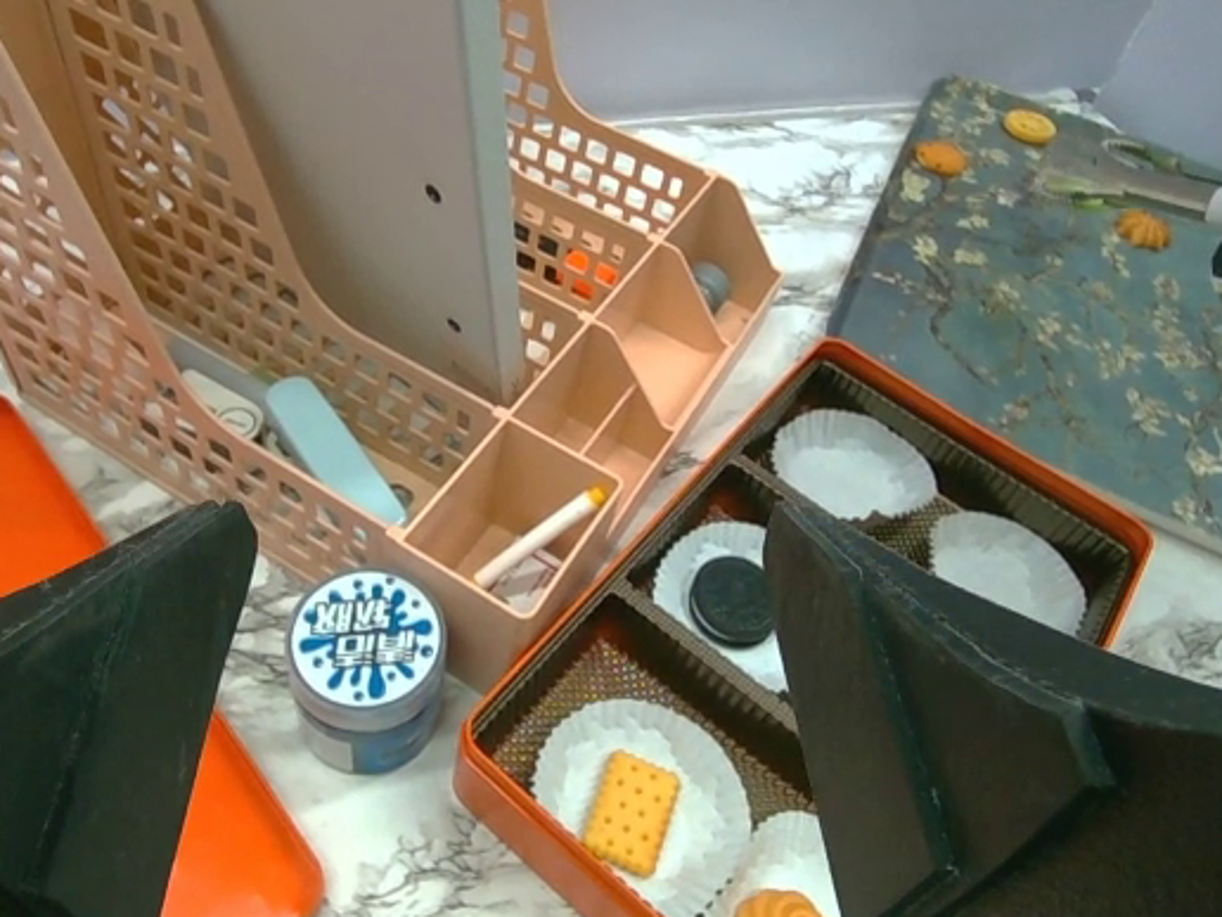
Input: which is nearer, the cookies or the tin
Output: It's the tin.
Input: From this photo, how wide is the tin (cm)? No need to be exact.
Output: I'd put it at 6 centimeters.
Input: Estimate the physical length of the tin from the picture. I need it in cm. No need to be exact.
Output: It comes to about 9 centimeters.
